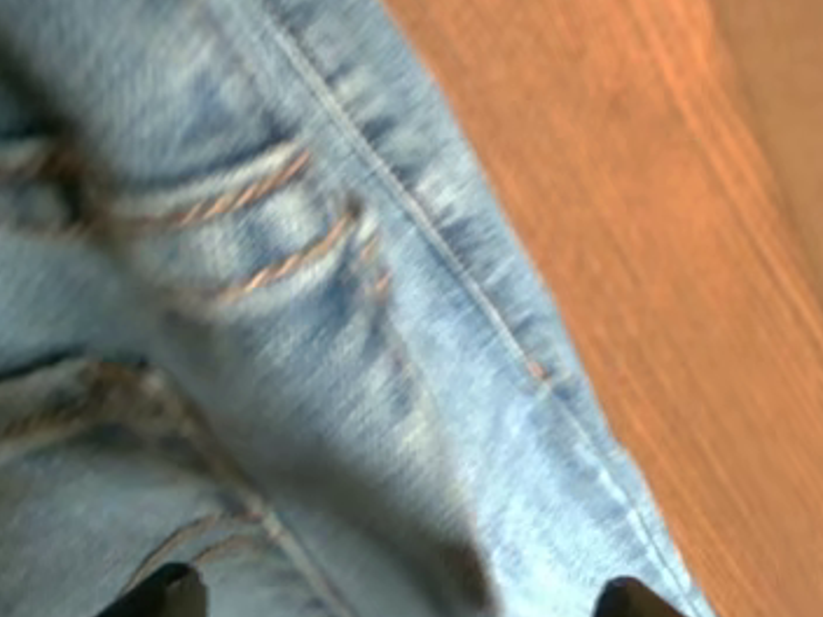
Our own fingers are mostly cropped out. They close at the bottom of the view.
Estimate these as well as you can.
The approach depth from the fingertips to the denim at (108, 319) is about 8.0 cm.
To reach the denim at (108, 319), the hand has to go left.
